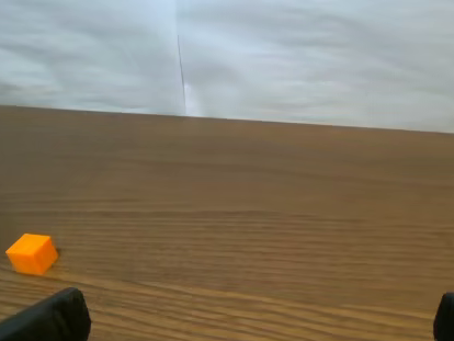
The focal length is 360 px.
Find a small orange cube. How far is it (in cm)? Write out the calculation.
Position in the image: (32, 252)
Endpoints: (16, 270), (49, 237)
Size in the image = √((49 − 16)² + (270 − 237)²) = 47 px
Real size ≈ 4.1 cm
Depth = focal length × real size / size in the image = 360 × 4.1 / 47 = 31.4 cm
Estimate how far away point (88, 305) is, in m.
0.300
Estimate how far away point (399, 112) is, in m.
0.587
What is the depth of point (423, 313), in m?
0.298
